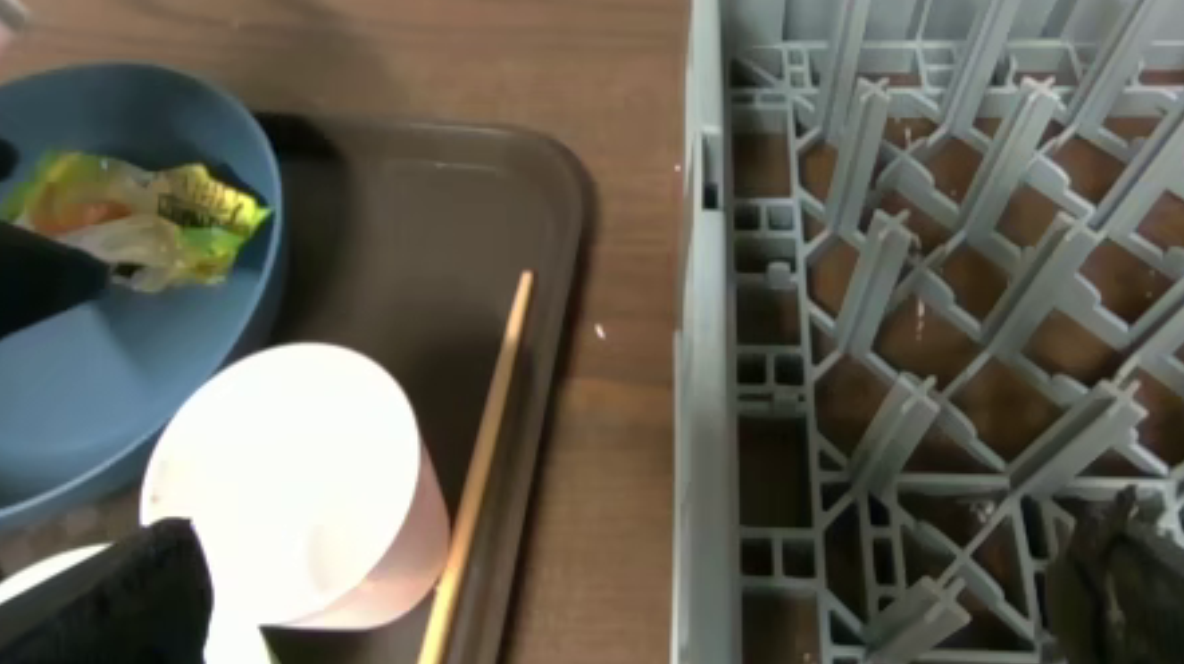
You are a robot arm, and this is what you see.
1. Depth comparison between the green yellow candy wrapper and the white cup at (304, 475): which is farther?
the green yellow candy wrapper
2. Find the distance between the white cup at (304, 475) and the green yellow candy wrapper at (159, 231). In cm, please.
16.8 centimeters
